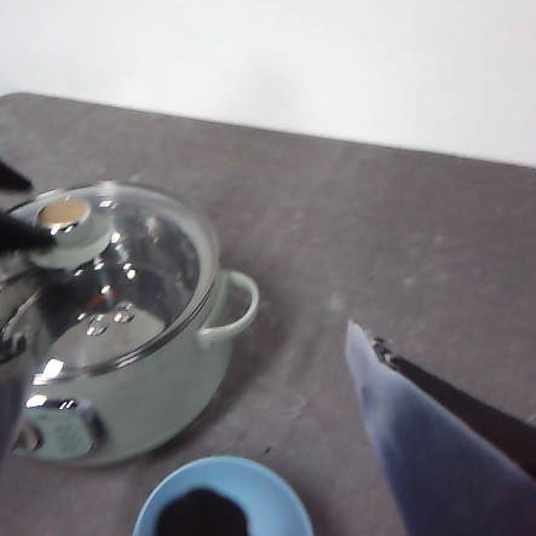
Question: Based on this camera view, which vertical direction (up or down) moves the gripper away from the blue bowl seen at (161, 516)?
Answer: up

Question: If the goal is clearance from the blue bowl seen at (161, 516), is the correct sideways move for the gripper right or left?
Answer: right

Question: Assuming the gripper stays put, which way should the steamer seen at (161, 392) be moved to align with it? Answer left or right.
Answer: right

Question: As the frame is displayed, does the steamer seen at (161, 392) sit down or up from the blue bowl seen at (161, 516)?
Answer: up

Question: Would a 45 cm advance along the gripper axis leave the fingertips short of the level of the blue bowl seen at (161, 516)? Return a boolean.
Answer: false

